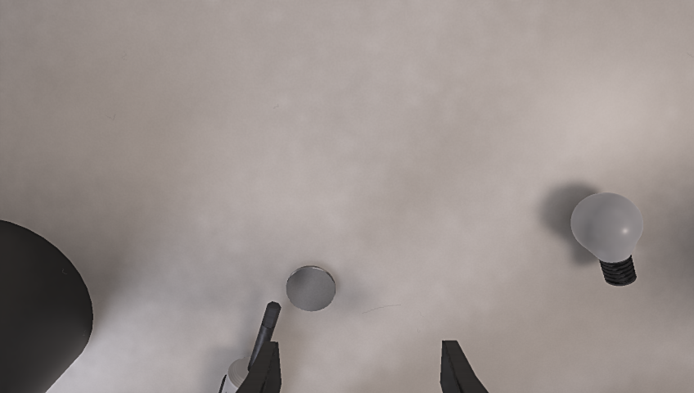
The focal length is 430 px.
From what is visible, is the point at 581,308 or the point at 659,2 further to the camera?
the point at 581,308

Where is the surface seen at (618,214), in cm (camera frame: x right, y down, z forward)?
(10.3, 0.7, 16.3)

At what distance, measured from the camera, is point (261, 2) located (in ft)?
0.531

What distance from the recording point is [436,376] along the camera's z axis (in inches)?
8.34

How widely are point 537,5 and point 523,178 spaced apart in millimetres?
67

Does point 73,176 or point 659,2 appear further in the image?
point 73,176

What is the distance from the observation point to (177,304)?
0.200 m

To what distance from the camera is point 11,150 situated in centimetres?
17.9

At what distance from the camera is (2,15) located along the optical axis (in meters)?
0.164

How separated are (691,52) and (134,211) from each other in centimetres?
23.5

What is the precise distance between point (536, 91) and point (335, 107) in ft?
0.264

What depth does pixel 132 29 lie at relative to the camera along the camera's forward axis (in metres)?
0.165

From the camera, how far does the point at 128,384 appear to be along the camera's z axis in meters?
0.214

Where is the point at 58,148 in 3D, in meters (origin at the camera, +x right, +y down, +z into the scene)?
(-0.120, -0.020, 0.179)

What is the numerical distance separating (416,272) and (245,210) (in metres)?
0.081

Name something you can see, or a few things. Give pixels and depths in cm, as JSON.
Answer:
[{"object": "coin", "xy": [310, 288], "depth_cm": 19.5}, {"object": "bulb", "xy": [609, 233], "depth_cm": 16.3}]

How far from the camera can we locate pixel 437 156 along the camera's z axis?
179mm

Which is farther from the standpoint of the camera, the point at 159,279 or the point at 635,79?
the point at 159,279
